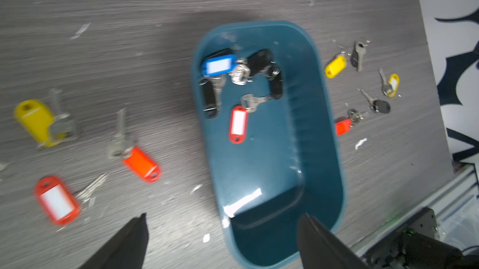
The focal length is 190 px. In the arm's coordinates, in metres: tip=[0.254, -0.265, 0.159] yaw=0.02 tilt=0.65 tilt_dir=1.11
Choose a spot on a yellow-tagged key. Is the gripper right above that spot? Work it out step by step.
Yellow-tagged key: pixel (34, 116)
Where the gripper would land: (178, 179)
Offset right in the picture ≈ -0.145 m
Offset up in the picture ≈ 0.067 m
Picture right, in the arm's axes = (cos(yaw), sin(yaw)) = (cos(0.02), sin(0.02)) = (1.000, 0.020)
Picture up, in the arm's axes = (-sin(yaw), cos(yaw)) = (-0.020, 1.000)
Move = offset right × picture right + offset up × picture up = -0.145 × (1.000, 0.020) + 0.067 × (-0.020, 1.000) = (-0.146, 0.064) m
Goal = tip + move = (0.254, -0.265) + (-0.146, 0.064) = (0.108, -0.201) m
Length of the move = √((-0.146)² + 0.064²) = 0.159 m
Lined up (within 0.02 m)? 0.159 ≥ 0.02, so no
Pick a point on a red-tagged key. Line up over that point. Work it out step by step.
Red-tagged key: pixel (61, 206)
Where the gripper would land: (178, 179)
Offset right in the picture ≈ -0.117 m
Offset up in the picture ≈ -0.018 m
Picture right, in the arm's axes = (cos(yaw), sin(yaw)) = (cos(0.02), sin(0.02)) = (1.000, 0.020)
Picture up, in the arm's axes = (-sin(yaw), cos(yaw)) = (-0.020, 1.000)
Move = offset right × picture right + offset up × picture up = -0.117 × (1.000, 0.020) + (-0.018) × (-0.020, 1.000) = (-0.117, -0.020) m
Goal = tip + move = (0.254, -0.265) + (-0.117, -0.020) = (0.137, -0.285) m
Length of the move = √((-0.117)² + (-0.020)²) = 0.119 m
Lined up to begin with (within 0.02 m)? 0.119 ≥ 0.02, so no
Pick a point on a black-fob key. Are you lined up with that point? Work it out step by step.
Black-fob key: pixel (209, 98)
Where the gripper would land: (178, 179)
Offset right in the picture ≈ 0.034 m
Offset up in the picture ≈ 0.093 m
Picture right, in the arm's axes = (cos(yaw), sin(yaw)) = (cos(0.02), sin(0.02)) = (1.000, 0.020)
Picture up, in the arm's axes = (-sin(yaw), cos(yaw)) = (-0.020, 1.000)
Move = offset right × picture right + offset up × picture up = 0.034 × (1.000, 0.020) + 0.093 × (-0.020, 1.000) = (0.032, 0.094) m
Goal = tip + move = (0.254, -0.265) + (0.032, 0.094) = (0.286, -0.171) m
Length of the move = √(0.032² + 0.094²) = 0.099 m
Lined up (within 0.02 m)? 0.099 ≥ 0.02, so no
